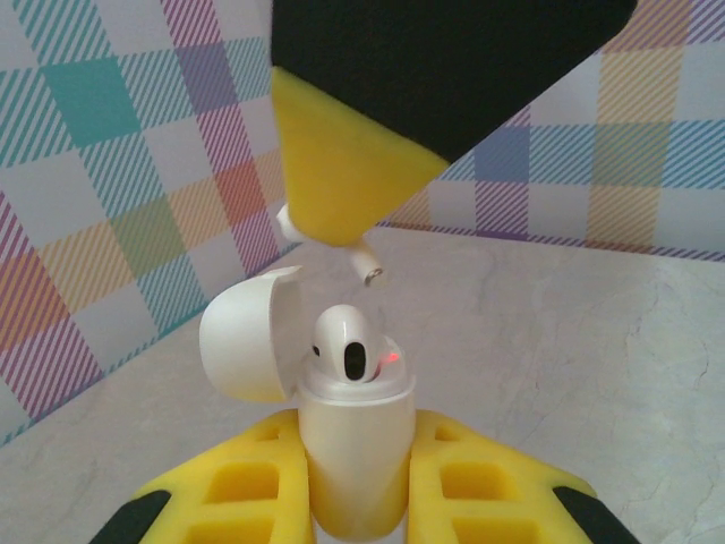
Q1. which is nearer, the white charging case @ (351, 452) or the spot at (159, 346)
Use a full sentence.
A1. Looking at the white charging case @ (351, 452) and the spot at (159, 346), the camera sits closer to the white charging case @ (351, 452).

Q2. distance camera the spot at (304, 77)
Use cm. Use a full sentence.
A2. The distance between the lens and the spot at (304, 77) is 7.3 centimeters.

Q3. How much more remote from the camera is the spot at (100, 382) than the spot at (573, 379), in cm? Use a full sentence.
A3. Measured from the camera, the spot at (100, 382) sits behind the spot at (573, 379) by 11.3 centimeters.

